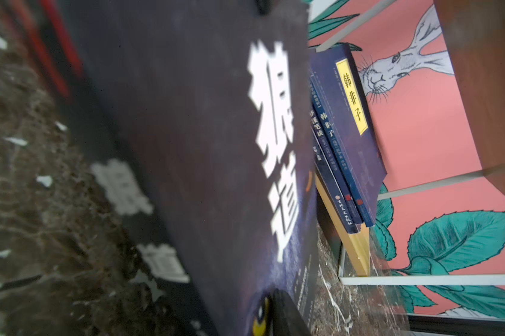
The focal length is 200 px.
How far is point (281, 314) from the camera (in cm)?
7.3
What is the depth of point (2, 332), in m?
0.063
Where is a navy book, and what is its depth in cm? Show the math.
Position in the image: (342, 109)
Edge pixels: (324, 51), (375, 217)
Size in the image = √((375 - 324)² + (217 - 51)²) = 174 px
True size ≈ 19.0 cm
Depth = focal length · true size / size in the image = 200 · 19.0 / 174 = 21.8 cm
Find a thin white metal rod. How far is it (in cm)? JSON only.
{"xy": [442, 279], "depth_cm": 21.2}
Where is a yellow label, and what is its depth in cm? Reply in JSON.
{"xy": [343, 69], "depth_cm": 26.4}
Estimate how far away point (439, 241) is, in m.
0.520
